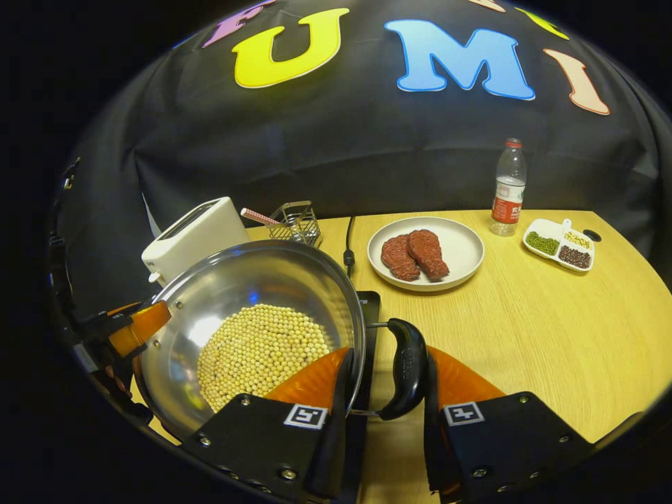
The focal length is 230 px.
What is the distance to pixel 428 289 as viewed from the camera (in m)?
0.301

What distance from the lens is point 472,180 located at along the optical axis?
0.448 m

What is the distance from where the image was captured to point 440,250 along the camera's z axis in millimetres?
367

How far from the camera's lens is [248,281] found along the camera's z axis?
0.900 ft

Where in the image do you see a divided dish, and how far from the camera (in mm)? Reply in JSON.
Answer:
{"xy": [558, 243], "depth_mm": 280}

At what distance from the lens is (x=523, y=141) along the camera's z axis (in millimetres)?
331

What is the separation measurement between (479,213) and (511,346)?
407 mm

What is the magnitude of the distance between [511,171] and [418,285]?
307 millimetres

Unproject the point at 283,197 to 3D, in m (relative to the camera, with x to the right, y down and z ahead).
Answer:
(-0.152, -0.170, 0.602)

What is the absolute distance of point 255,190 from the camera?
1.978 feet

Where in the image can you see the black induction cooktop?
(369, 308)

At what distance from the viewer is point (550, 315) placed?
0.197 metres

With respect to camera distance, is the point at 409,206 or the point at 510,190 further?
the point at 409,206

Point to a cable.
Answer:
(348, 253)

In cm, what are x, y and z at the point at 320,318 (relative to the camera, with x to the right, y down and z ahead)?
(-1.7, 7.6, 22.1)

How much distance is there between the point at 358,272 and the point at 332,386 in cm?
31.1

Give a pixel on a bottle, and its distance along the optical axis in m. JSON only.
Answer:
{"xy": [508, 190], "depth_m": 0.317}

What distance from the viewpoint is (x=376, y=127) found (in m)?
0.431

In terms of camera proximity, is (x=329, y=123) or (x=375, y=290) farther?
(x=329, y=123)

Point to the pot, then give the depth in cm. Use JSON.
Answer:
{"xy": [246, 295], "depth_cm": 27.4}

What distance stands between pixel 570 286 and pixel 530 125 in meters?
0.435

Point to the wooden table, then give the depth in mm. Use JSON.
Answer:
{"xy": [560, 335], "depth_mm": 163}
